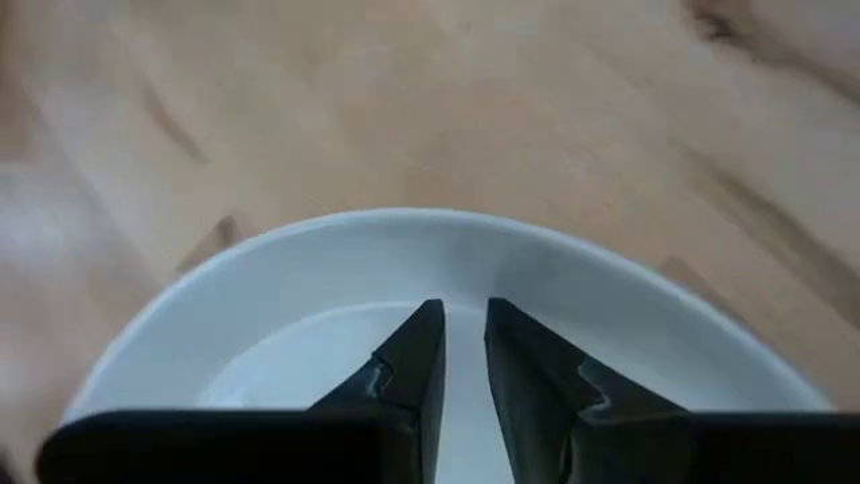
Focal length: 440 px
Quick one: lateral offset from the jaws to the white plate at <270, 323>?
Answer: 2.4 in left or so.
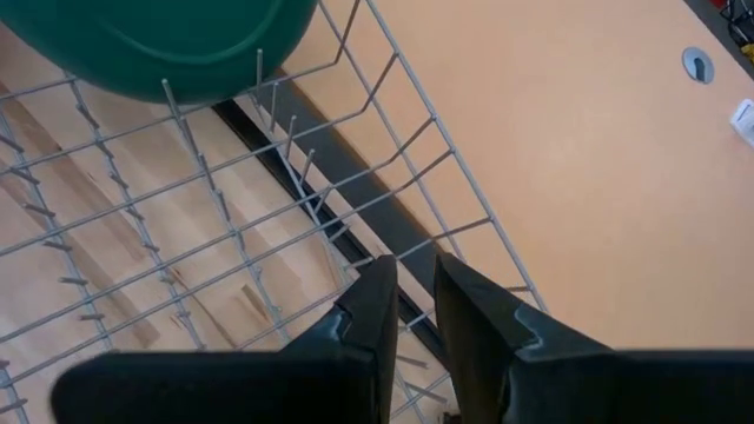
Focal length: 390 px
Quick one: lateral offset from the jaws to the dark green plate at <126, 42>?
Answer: 7.4 in left or so.
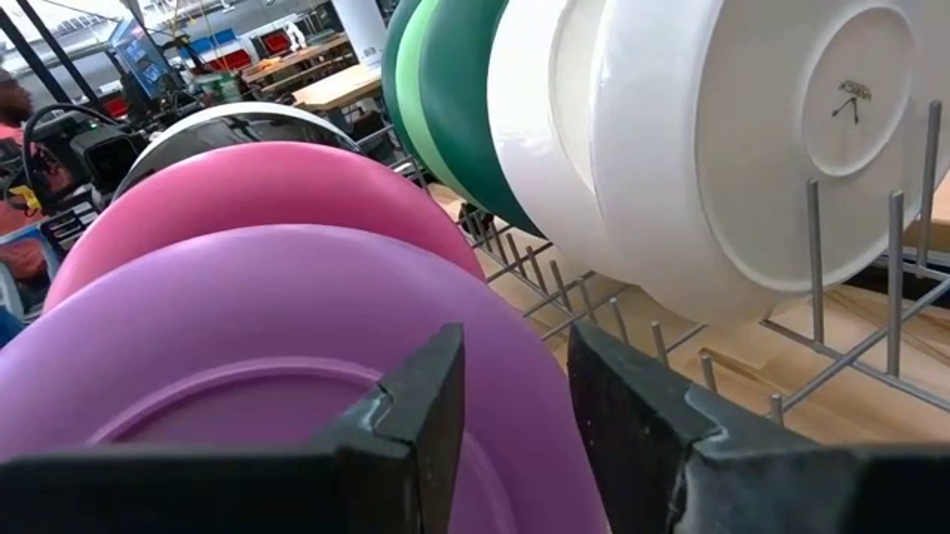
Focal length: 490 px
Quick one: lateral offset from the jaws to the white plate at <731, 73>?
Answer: 3.2 in right or so.
